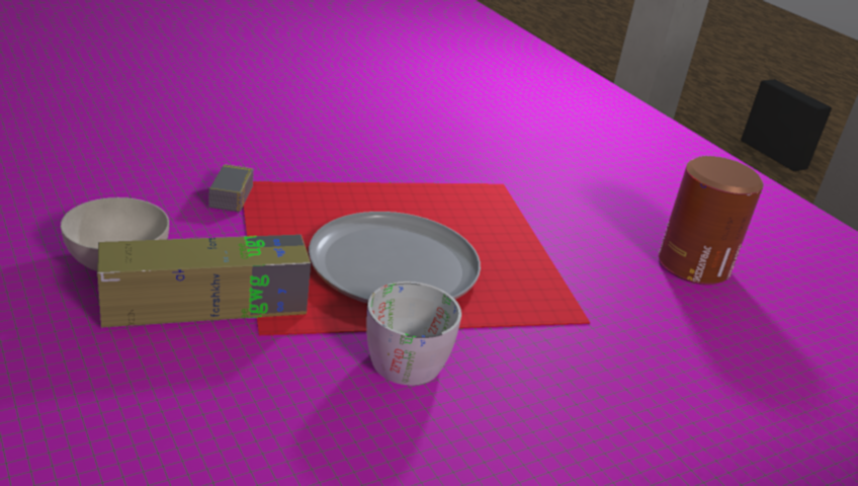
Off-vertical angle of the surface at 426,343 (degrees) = 1
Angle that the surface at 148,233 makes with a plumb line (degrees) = 37
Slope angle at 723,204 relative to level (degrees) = 90
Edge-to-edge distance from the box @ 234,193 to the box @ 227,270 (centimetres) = 13
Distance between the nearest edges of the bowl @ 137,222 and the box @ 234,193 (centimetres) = 8
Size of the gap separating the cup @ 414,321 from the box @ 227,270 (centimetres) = 6
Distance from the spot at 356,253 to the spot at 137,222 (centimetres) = 20
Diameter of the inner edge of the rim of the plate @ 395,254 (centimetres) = 16
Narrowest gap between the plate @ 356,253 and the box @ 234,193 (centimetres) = 9
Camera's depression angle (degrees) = 31
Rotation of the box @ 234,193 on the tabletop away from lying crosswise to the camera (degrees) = 87
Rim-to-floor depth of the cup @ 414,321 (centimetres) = 5
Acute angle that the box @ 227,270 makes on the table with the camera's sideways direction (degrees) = 17
